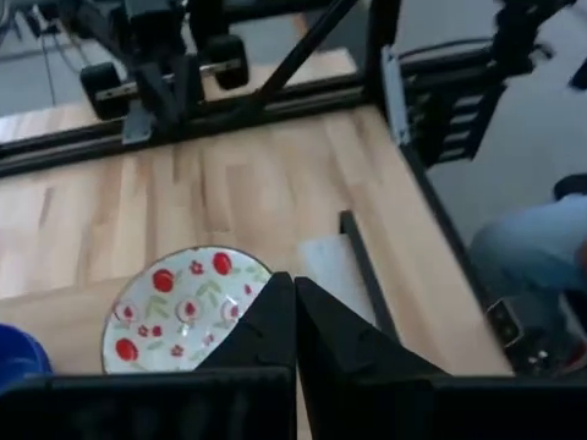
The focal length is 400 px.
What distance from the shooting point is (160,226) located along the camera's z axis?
580 millimetres

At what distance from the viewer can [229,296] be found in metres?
0.312

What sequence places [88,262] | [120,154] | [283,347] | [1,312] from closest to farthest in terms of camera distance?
[283,347] < [1,312] < [88,262] < [120,154]

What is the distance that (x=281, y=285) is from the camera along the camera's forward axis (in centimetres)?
9.8

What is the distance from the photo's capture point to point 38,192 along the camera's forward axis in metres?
0.632

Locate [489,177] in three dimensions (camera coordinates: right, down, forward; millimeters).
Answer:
(632, -136, 1334)

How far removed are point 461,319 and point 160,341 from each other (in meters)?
0.363

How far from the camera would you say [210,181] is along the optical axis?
2.104ft

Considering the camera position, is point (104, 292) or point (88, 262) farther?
point (88, 262)

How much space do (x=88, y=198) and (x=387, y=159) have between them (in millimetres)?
493

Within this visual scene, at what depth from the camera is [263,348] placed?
0.065 meters

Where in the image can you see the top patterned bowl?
(187, 304)

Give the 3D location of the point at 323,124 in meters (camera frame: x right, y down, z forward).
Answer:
(0.053, -0.175, 0.730)

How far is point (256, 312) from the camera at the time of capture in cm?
8.1

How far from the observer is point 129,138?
2.222 ft

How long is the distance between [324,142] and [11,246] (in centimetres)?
52.7

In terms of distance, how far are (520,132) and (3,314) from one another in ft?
5.285

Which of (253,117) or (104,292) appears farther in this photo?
(253,117)
